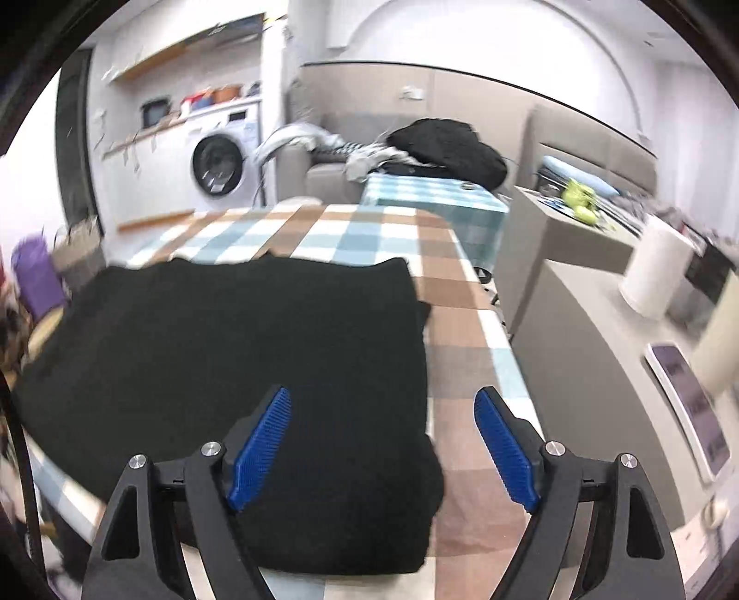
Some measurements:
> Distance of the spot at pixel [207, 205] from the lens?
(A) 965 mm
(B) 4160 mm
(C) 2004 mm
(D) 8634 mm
(C)
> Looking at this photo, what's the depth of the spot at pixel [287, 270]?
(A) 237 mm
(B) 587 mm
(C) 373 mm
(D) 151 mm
(C)
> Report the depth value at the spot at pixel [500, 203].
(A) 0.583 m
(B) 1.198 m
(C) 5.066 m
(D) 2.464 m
(B)
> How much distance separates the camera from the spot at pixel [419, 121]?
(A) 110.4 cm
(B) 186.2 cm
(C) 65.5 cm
(B)
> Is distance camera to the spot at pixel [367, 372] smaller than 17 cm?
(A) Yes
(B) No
(B)
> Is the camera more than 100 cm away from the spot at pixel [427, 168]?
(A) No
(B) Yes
(B)
